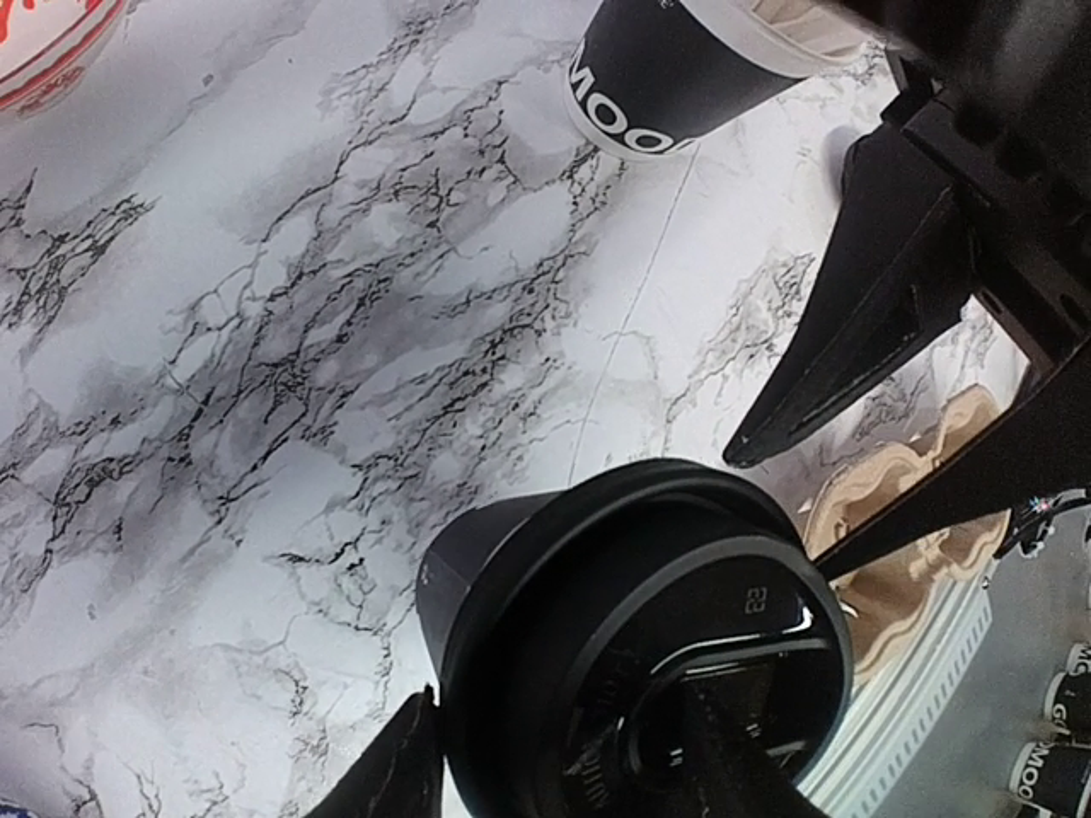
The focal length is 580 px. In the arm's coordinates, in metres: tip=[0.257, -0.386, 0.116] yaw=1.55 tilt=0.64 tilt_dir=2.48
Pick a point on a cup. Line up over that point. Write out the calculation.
Cup: at (665, 69)
Spot straight below the gripper: (561, 720)
Gap right in the image ≈ 0.061 m
Gap up in the image ≈ 0.178 m
Image right, in the arm's axes = (cos(yaw), sin(yaw)) = (cos(1.55), sin(1.55)) = (0.021, 1.000)
Image up, in the arm's axes = (-sin(yaw), cos(yaw)) = (-1.000, 0.021)
Move = gap right × image right + gap up × image up = 0.061 × (0.021, 1.000) + 0.178 × (-1.000, 0.021) = (-0.177, 0.065) m
New position = tip + move = (0.257, -0.386) + (-0.177, 0.065) = (0.080, -0.321) m
Distance to move = √((-0.177)² + 0.065²) = 0.189 m
Lined up before the move (within 0.02 m)? 0.189 ≥ 0.02, so no
